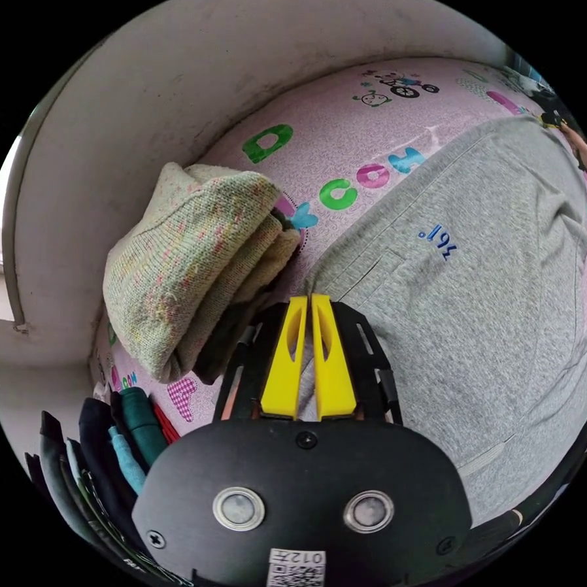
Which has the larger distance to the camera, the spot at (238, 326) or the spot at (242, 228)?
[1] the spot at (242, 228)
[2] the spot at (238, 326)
2
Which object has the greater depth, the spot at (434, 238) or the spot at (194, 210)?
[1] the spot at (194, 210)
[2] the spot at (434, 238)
2
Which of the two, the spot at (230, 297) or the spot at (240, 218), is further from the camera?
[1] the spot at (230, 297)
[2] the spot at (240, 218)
1
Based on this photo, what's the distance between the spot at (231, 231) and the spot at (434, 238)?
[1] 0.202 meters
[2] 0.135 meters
1
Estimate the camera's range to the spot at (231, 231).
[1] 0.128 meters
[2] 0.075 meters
1
